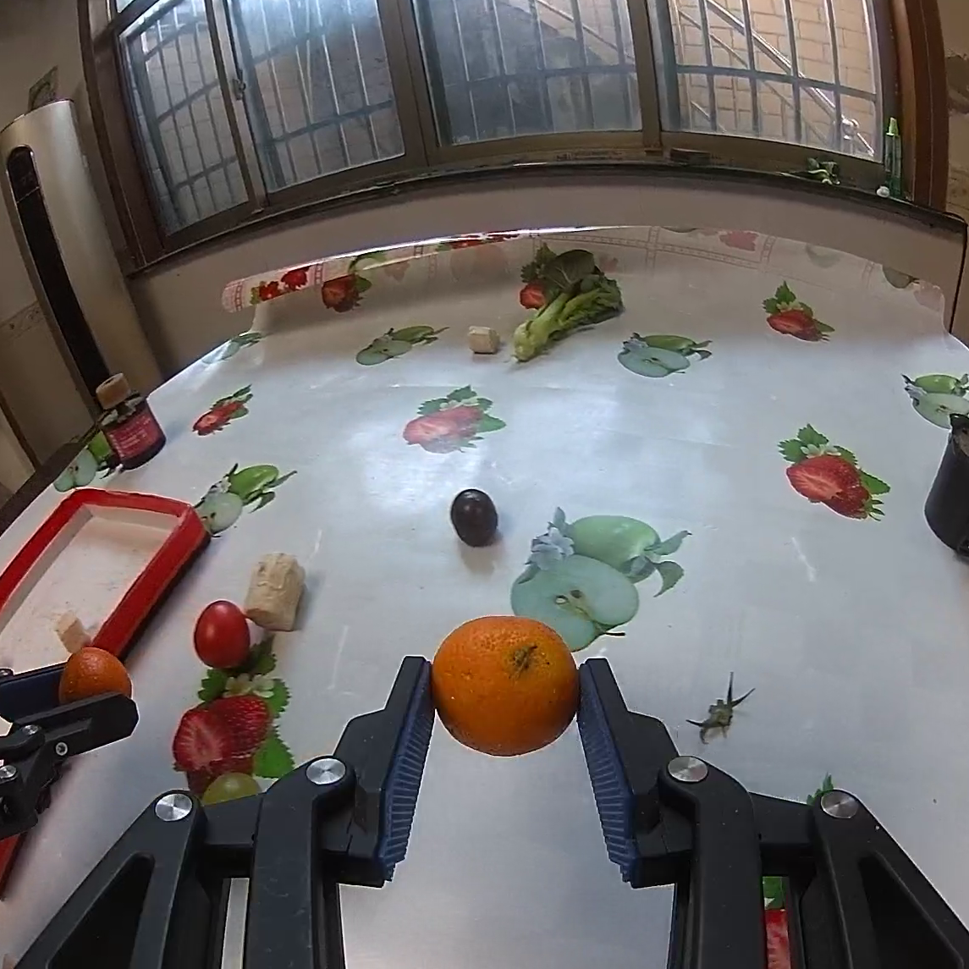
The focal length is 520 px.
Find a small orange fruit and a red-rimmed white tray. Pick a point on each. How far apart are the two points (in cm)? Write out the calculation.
Small orange fruit: at (504, 674), depth: about 10.6 cm
Red-rimmed white tray: at (123, 545), depth: about 32.8 cm
Gap across the image: about 29.5 cm
Depth gap = 32.8 - 10.6 = 22.2 cm
Straight-line distance = sqrt(gap across the image^2 + depth gap^2) = sqrt(29.5^2 + 22.2^2) = 36.9 cm
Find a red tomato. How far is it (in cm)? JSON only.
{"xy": [222, 629], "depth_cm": 22.5}
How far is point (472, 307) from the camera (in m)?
0.537
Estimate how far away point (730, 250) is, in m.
0.445
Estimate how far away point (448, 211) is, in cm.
115.9
